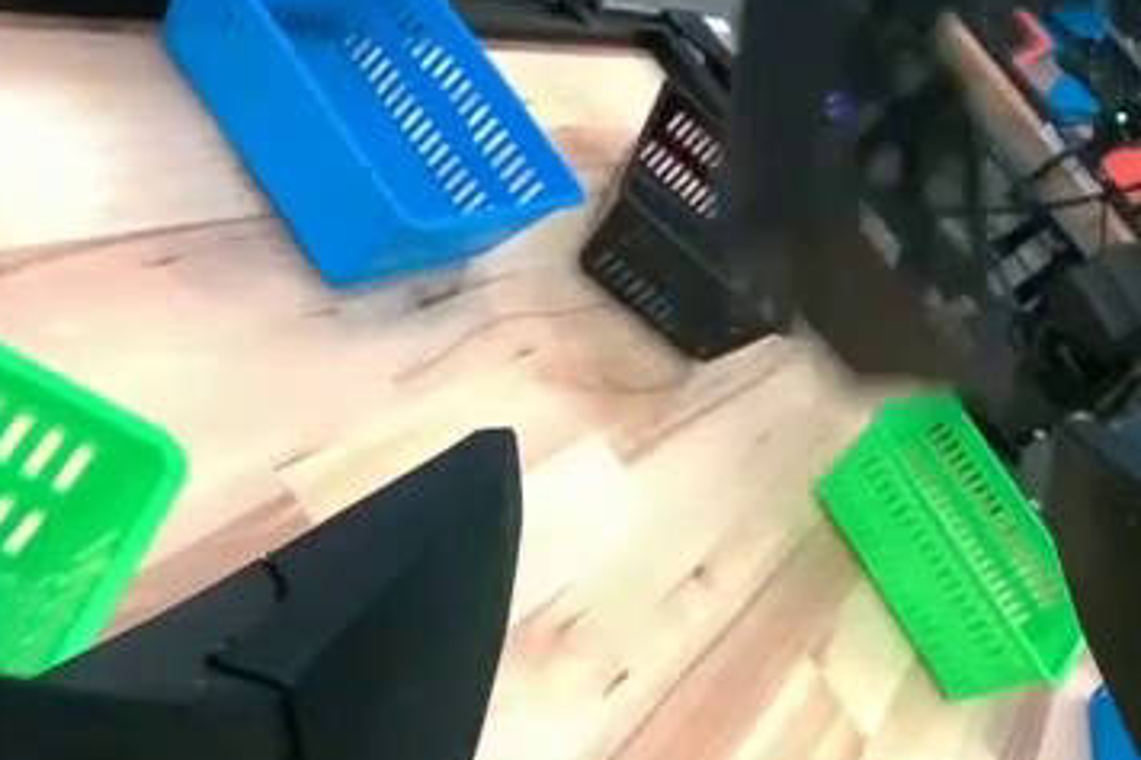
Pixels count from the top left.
**Is the right half of the image free of the part of the blue basket near (334,149)?**
yes

**As a diptych made by cutting this image in two, which panel omits the part of the blue basket near (334,149), right or left?**
right

